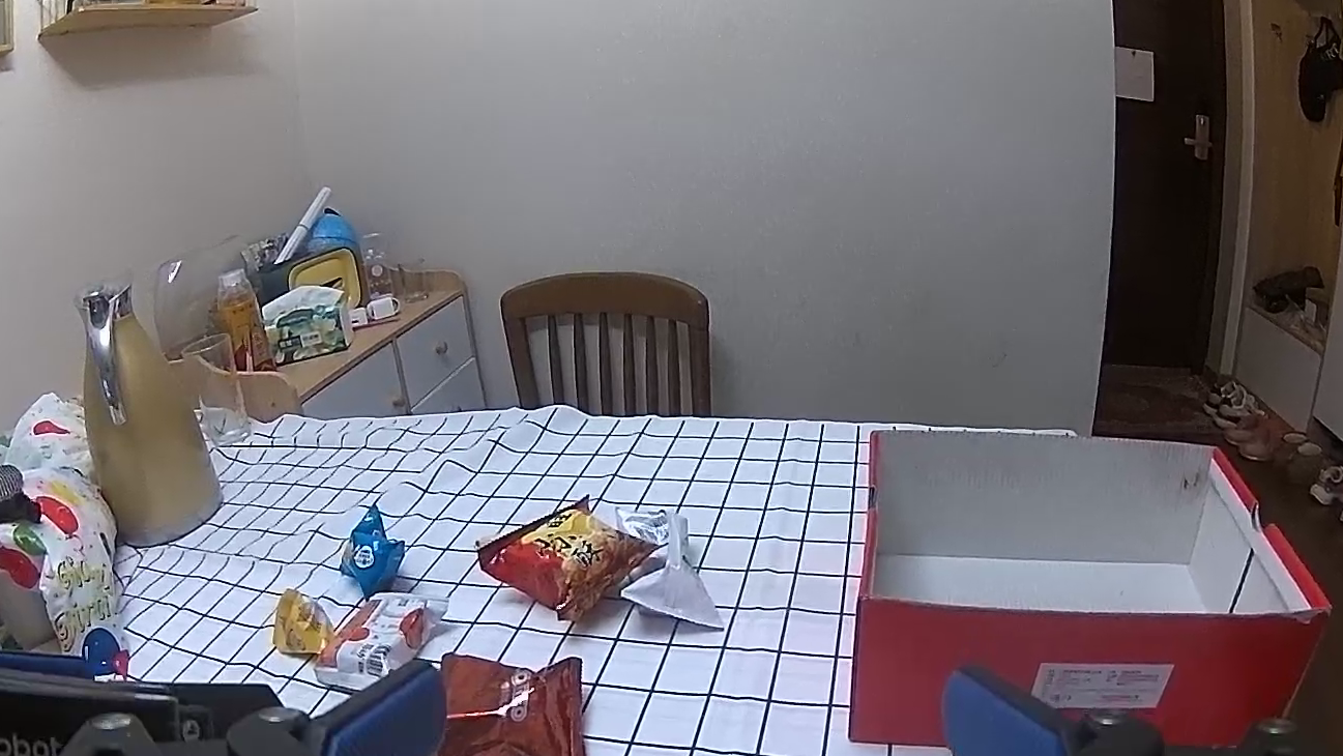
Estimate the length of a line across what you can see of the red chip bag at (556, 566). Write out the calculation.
Real size ≈ 8.0 cm
Edge pixels: (534, 600), (591, 514)
Size in the image = √((591 − 534)² + (600 − 514)²) = 103 px
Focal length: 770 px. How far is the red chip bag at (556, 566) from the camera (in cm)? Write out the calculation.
Depth = focal length × real size / size in the image = 770 × 8.0 / 103 = 59.8 cm
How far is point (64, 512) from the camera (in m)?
0.529
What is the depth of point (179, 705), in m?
0.135
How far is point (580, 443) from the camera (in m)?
0.844
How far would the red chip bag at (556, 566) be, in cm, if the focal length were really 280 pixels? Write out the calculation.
Depth = focal length × real size / size in the image = 280 × 8.0 / 103 = 21.7 cm
